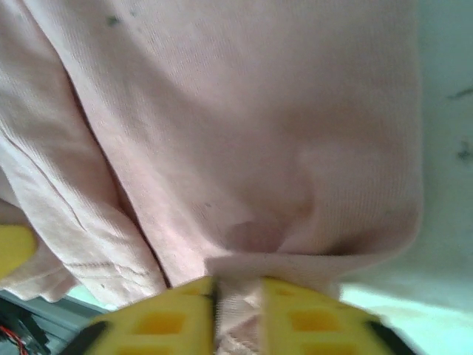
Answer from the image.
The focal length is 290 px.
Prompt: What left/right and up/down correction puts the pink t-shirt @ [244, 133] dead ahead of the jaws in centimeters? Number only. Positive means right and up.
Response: (0.2, 4.8)

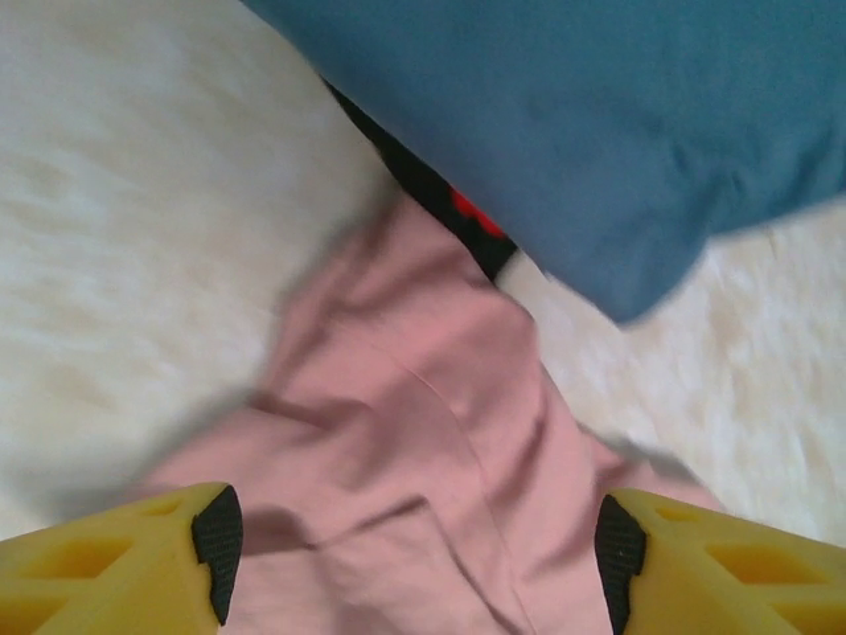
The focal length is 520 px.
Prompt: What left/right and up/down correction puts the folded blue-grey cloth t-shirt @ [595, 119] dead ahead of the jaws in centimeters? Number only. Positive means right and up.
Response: (6.8, 5.4)

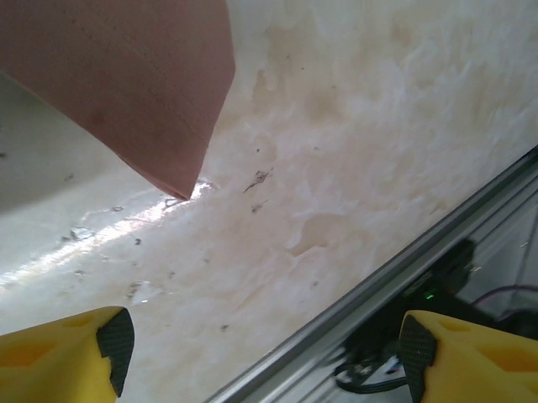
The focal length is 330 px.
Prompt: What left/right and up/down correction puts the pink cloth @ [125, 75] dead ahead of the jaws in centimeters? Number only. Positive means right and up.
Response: (-3.9, 6.4)

